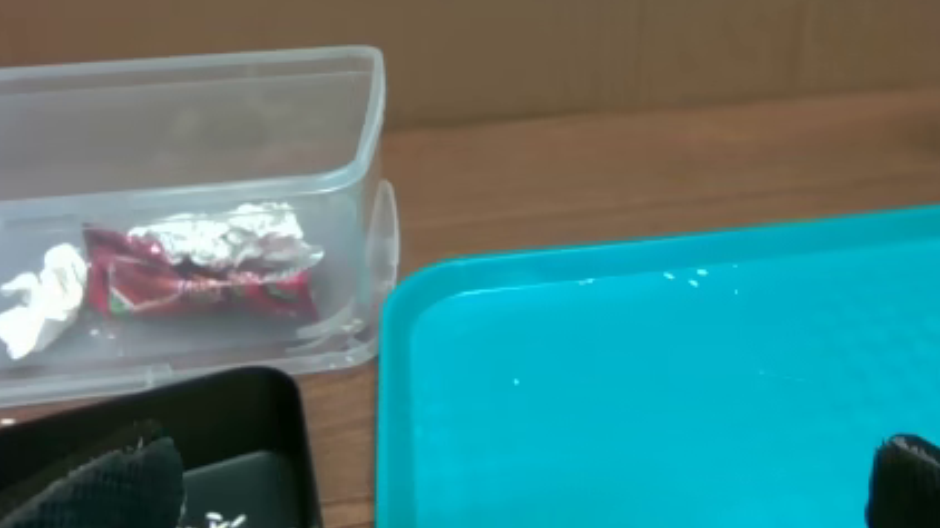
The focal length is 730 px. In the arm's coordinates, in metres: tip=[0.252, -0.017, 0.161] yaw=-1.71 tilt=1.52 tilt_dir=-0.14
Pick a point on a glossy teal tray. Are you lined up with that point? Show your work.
Glossy teal tray: at (749, 386)
Where the gripper would land if it went straight down: below the picture
Offset right in the picture ≈ 0.103 m
Offset up in the picture ≈ 0.188 m
Picture right, in the arm's axes = (cos(yaw), sin(yaw)) = (cos(-1.71), sin(-1.71)) = (-0.139, -0.990)
Picture up, in the arm's axes = (-sin(yaw), cos(yaw)) = (0.990, -0.139)
Move = offset right × picture right + offset up × picture up = 0.103 × (-0.139, -0.990) + 0.188 × (0.990, -0.139) = (0.172, -0.128) m
Goal = tip + move = (0.252, -0.017) + (0.172, -0.128) = (0.424, -0.145) m
Distance to move = √(0.172² + (-0.128)²) = 0.214 m
Lined up (within 0.02 m)? 0.214 ≥ 0.02, so no
